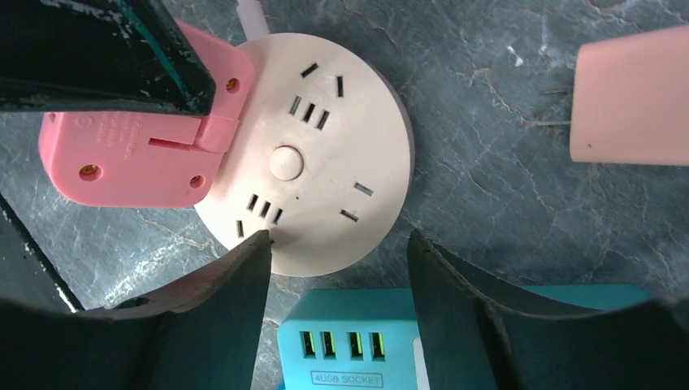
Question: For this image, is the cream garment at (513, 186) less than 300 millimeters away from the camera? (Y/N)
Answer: There isn't a cream garment in this view.

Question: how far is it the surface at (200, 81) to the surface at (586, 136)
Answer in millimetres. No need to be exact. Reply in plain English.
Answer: The distance from the surface at (200, 81) to the surface at (586, 136) is 131 millimeters.

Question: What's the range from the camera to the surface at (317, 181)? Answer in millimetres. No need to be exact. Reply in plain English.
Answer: The distance from the camera to the surface at (317, 181) is 143 millimeters.

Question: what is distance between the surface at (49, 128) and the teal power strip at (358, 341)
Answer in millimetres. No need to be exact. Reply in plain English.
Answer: The straight-line distance between the surface at (49, 128) and the teal power strip at (358, 341) is 133 millimeters.

